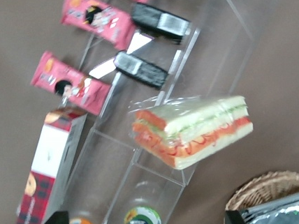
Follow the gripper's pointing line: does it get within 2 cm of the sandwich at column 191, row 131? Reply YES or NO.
NO
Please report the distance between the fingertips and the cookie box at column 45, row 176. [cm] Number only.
30.6
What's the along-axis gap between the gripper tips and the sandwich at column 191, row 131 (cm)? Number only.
11.0
